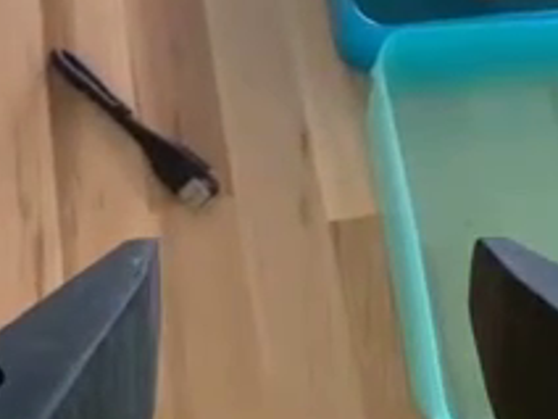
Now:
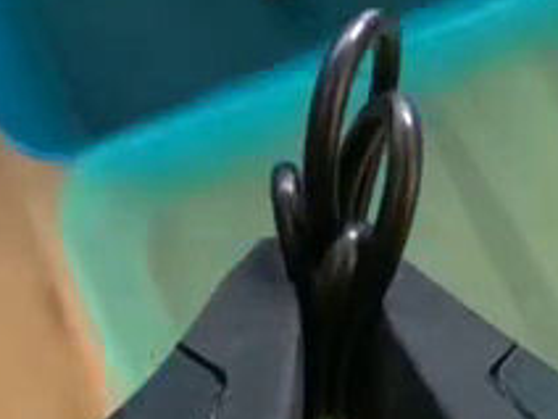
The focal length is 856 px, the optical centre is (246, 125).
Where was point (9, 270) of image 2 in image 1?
[279, 112]
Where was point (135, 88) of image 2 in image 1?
hidden
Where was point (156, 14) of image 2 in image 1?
out of view
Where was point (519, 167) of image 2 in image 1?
out of view
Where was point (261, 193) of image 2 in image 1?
[444, 108]
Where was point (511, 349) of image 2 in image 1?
on the gripper
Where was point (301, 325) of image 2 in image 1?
on the gripper
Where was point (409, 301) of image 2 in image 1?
on the gripper
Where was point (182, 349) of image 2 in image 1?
on the gripper
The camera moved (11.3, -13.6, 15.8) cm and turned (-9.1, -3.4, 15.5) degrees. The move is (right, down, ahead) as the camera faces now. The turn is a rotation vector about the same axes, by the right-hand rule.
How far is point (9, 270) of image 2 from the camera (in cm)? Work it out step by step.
Same point in image 1: (279, 112)
Lens distortion: small
Corrected for the turn = (279, 112) rotated by (9.1, 3.4, -15.5) degrees = (307, -40)
Parallax in y = -40 - 270 = -310 px
Pixels from centre = -40 - 125 = -165 px
Depth = (focal length * move down - pixels from centre * move ahead) / parallax = (856 * (-13.6) - (-165) * 15.8) / (-310) = (-11641.6 - (-2607)) / (-310) = -9034.6 / (-310) = 29.1 cm
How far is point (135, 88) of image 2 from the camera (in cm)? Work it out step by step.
Same point in image 1: hidden, so can't triangulate
Depth ~ 30.0 cm
